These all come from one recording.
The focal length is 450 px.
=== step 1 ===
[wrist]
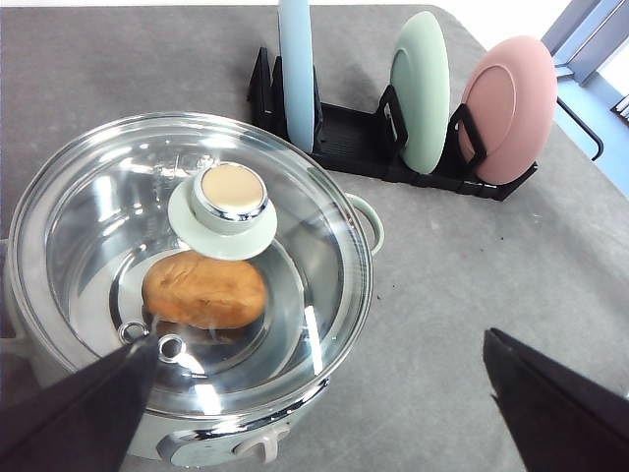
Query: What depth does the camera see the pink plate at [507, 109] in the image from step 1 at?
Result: 57 cm.
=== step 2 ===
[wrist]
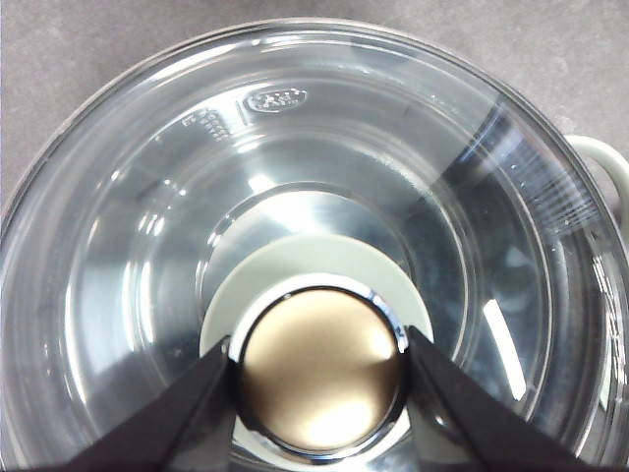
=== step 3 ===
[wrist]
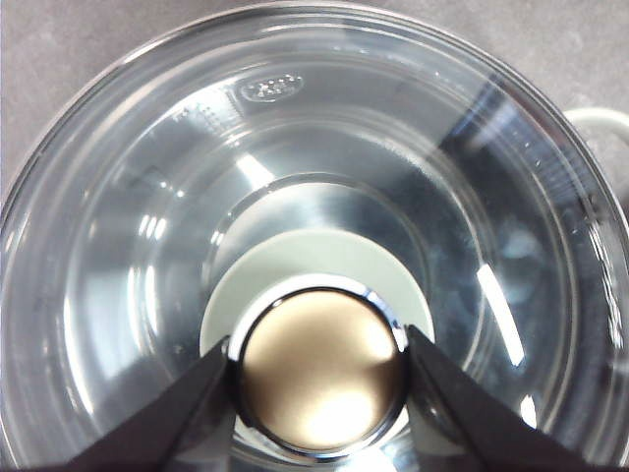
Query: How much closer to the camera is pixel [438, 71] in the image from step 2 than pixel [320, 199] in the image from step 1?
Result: 21 cm.
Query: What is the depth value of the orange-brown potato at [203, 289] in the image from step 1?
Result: 34 cm.
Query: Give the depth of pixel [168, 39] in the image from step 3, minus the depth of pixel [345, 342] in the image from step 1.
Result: -15 cm.
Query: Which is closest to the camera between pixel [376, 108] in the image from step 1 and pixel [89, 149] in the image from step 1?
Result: Pixel [89, 149] in the image from step 1.
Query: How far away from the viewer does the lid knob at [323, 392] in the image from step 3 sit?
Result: 10 cm.
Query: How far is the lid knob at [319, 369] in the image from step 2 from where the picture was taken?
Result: 10 cm.
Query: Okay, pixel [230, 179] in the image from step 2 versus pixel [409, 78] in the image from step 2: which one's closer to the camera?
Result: Pixel [409, 78] in the image from step 2.
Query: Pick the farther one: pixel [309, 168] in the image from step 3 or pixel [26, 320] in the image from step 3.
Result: Pixel [309, 168] in the image from step 3.
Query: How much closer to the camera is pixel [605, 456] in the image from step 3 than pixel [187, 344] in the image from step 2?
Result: 9 cm.
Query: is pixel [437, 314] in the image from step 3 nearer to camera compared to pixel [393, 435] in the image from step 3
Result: No.
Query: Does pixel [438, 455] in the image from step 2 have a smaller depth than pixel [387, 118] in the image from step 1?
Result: Yes.
